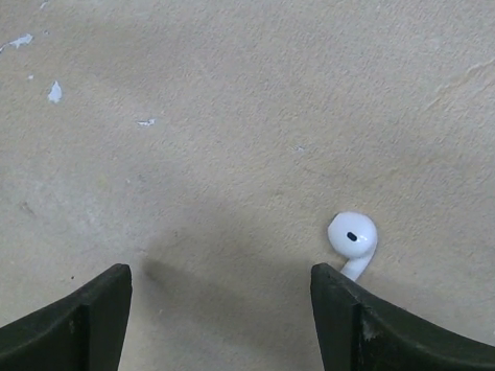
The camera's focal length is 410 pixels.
Operator: How far ahead of the fingertips is the white earbud, measured along the gripper's pointing direction? (Unit: centimeters) Just the number.
Robot: 0.6
Operator: If I wanted my jaws lined up with the white earbud, how far would I slide sideways? (Unit: centimeters) Just the number. Count right as positive.
Robot: +4.5
